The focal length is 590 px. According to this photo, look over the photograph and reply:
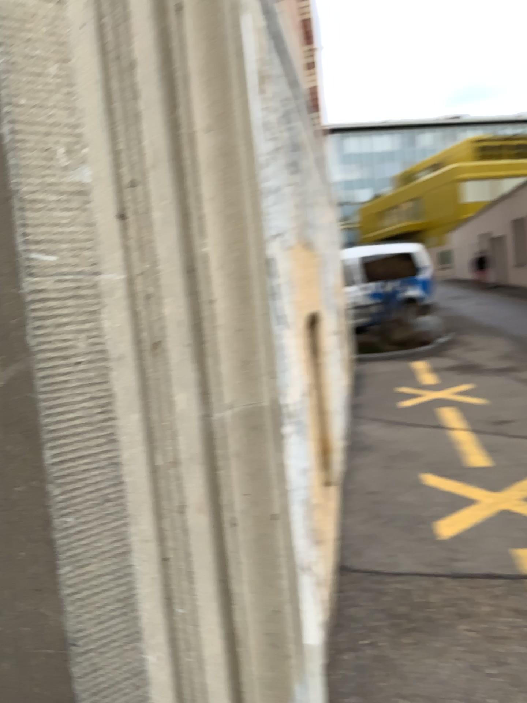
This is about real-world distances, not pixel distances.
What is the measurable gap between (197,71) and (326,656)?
7.15ft

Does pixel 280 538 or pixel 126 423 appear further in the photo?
pixel 280 538

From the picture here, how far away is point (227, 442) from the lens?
0.52m

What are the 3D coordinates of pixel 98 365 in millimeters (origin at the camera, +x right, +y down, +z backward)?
(-105, 14, -377)

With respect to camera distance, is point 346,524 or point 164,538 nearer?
point 164,538

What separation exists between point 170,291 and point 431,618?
238 centimetres

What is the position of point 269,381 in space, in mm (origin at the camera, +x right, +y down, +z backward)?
(6, 34, -535)

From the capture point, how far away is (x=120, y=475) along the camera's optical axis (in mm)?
380

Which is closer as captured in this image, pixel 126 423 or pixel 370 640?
pixel 126 423

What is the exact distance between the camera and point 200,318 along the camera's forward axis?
0.50 m

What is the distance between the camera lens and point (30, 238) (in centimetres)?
34

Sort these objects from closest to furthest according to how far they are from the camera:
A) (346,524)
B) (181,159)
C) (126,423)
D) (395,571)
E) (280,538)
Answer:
(126,423) → (181,159) → (280,538) → (395,571) → (346,524)

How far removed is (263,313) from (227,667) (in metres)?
0.30

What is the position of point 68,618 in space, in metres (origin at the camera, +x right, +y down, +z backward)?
(-0.12, 0.17, -0.36)

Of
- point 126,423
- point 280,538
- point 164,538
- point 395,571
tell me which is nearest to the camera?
point 126,423

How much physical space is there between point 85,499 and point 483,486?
3.74 m

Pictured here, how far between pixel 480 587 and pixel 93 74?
2.74 metres

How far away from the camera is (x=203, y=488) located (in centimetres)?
48

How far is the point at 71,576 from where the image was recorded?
36 cm

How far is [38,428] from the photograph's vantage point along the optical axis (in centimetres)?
35

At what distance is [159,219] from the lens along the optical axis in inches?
17.2

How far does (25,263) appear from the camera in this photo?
343 millimetres

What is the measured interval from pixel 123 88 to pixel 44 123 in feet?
0.30
